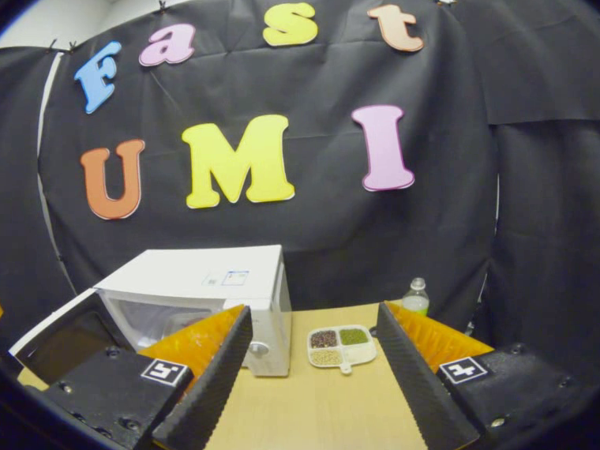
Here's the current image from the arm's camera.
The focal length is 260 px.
Question: Where in the image can you see the microwave oven? If it isn't there, say "n/a".
Answer: 208,295

Question: Distance between point 504,143 and point 496,288 please
In metres, please. A rough figure will do.
Answer: It comes to 0.69 m.

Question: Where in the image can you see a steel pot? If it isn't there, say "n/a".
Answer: n/a

Question: Tell me if the bottle located at 417,298 is farther away than point 418,377. If it isn't there, say "n/a".
Answer: Yes.

